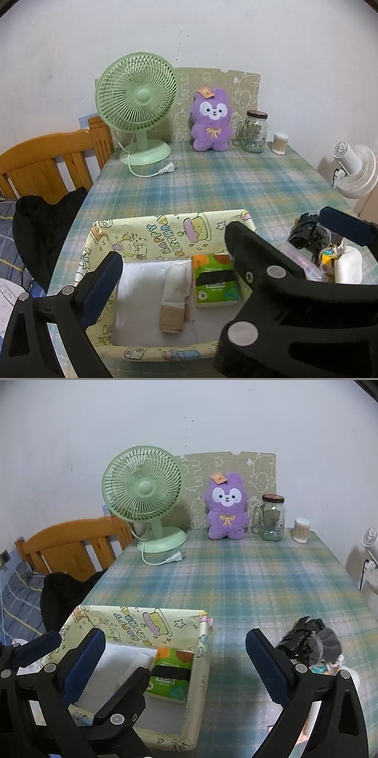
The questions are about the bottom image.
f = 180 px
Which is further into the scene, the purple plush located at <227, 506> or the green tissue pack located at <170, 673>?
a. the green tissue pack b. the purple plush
b

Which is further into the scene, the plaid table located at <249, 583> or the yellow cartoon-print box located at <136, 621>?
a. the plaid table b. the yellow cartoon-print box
a

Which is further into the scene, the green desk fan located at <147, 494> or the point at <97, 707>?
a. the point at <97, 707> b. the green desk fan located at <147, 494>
b

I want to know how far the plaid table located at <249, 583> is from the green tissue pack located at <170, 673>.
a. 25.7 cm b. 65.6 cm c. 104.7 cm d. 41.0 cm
a

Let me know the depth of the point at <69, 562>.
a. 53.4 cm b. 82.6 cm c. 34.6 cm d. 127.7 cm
b

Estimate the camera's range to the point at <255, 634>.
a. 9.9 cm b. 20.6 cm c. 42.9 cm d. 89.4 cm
a

